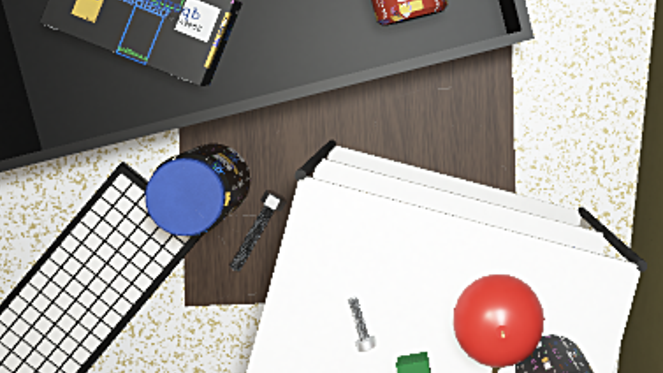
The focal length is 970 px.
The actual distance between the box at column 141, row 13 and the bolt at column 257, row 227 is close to 0.29 meters.
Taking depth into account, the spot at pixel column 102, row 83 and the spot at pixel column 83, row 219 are 0.16 meters apart.
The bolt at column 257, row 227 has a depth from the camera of 1.21 meters.
